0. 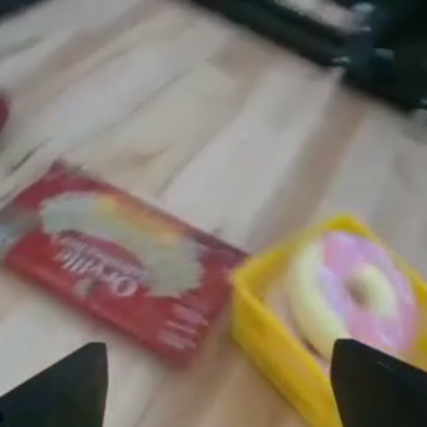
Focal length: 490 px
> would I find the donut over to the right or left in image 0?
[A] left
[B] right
[B]
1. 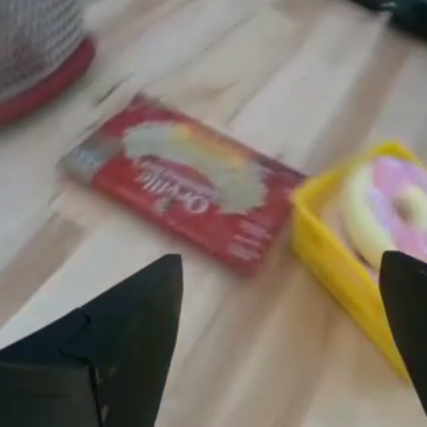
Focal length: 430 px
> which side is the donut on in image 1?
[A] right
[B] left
[A]
